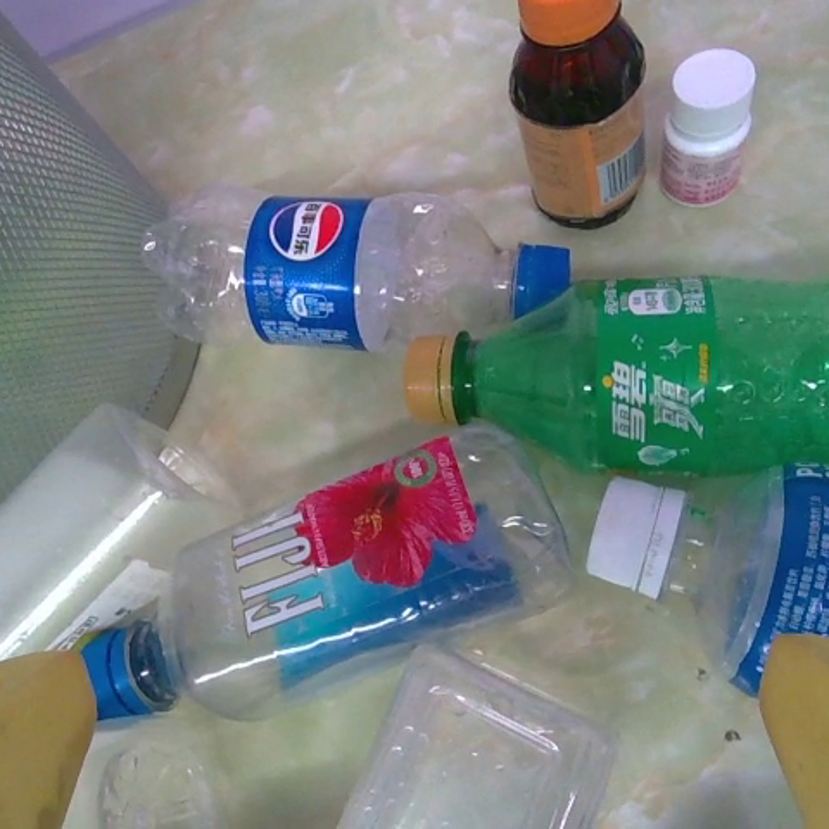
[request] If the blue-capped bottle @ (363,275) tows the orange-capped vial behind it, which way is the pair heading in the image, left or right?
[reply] Left
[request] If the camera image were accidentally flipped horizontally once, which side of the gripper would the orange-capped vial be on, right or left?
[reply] Left
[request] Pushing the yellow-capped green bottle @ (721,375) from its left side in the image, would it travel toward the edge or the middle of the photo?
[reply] The edge
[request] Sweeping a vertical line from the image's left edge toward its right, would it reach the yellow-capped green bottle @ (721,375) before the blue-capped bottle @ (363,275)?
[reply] No
